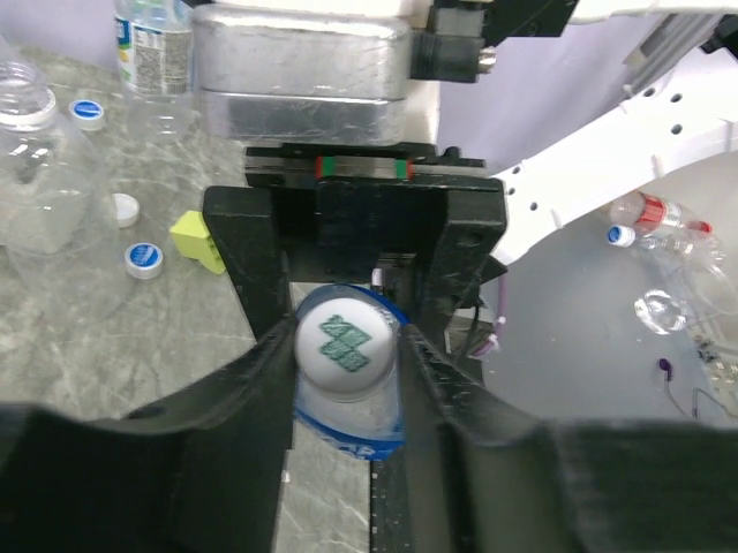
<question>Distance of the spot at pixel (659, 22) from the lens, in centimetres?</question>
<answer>~53.6 centimeters</answer>
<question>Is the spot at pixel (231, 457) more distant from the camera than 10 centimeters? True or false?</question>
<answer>False</answer>
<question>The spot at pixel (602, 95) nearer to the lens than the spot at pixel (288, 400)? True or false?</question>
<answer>False</answer>
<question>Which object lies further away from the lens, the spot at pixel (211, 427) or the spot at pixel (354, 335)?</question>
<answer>The spot at pixel (354, 335)</answer>
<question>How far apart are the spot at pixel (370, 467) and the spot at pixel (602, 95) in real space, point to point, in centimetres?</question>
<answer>~56.6 centimeters</answer>
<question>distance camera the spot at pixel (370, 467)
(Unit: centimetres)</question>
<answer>~38.7 centimeters</answer>
